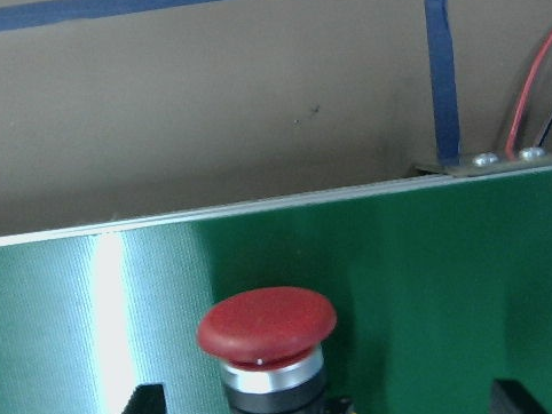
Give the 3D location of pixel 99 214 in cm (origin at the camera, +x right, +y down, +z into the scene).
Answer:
(-8.0, 0.3, 24.3)

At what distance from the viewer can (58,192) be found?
0.798 ft

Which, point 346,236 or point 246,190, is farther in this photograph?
point 246,190

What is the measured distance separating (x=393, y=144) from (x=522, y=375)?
10.5cm

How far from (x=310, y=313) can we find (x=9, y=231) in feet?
0.544

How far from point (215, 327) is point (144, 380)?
0.045 meters

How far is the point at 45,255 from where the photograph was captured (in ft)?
0.572

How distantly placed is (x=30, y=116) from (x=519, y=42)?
0.215 meters

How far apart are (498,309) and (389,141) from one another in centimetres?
9.0

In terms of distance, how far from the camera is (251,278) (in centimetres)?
17.0

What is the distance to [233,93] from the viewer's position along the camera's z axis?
0.764 ft

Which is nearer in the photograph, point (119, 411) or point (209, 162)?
point (119, 411)

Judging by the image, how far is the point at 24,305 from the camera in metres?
0.177

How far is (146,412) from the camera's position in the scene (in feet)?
0.424

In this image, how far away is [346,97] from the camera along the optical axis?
0.229 metres

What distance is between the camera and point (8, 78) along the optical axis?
23.9cm

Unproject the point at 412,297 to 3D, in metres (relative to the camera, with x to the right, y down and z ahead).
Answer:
(0.043, 0.029, 0.167)

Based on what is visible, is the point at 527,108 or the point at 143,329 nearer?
the point at 143,329

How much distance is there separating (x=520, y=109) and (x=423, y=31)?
5.2 cm

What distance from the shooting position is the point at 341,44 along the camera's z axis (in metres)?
0.227

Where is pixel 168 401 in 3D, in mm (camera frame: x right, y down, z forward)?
(-35, 64, 177)
